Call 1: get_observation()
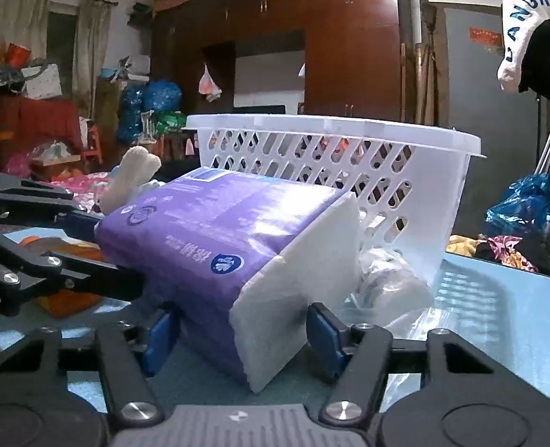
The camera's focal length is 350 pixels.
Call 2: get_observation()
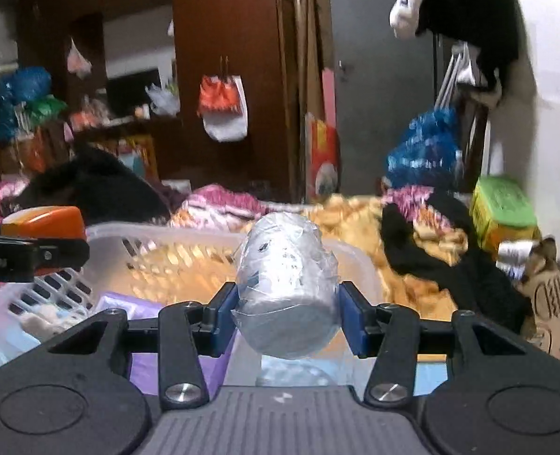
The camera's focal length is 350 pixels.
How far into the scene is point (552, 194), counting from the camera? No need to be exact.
0.8 meters
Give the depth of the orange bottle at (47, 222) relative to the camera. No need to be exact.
0.2 meters
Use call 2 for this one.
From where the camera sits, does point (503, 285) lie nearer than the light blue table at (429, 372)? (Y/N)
N
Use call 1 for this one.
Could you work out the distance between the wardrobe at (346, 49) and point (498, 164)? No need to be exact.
1.5 meters
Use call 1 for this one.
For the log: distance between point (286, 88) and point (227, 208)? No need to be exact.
3.4 meters
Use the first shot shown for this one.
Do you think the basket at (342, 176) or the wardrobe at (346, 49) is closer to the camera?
the basket
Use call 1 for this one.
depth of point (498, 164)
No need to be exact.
2.2 meters
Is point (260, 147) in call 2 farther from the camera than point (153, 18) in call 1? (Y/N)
N
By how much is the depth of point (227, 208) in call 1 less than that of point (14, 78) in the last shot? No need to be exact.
2.1 meters
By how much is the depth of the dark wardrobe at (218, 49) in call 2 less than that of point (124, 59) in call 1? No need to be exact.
1.2 meters
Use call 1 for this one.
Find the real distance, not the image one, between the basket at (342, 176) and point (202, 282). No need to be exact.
0.2 meters
